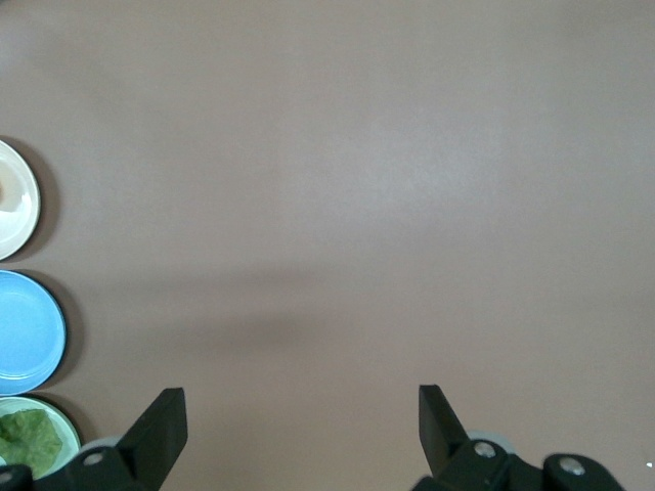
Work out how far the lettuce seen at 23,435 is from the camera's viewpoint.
Approx. 626 mm.
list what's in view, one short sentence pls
Three plates at the left edge, one holding a leafy green item, and black gripper parts along the bottom of a plain grey-beige surface.
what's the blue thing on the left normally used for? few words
serving or holding food
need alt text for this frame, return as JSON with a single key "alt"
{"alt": "Plates along the left edge of a plain grey-beige surface, with black gripper fingers at the bottom"}
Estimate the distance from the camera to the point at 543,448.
Approx. 626 mm.
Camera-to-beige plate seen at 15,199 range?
Approx. 603 mm.
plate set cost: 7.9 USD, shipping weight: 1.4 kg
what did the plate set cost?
The plate set cost 7.9 USD.
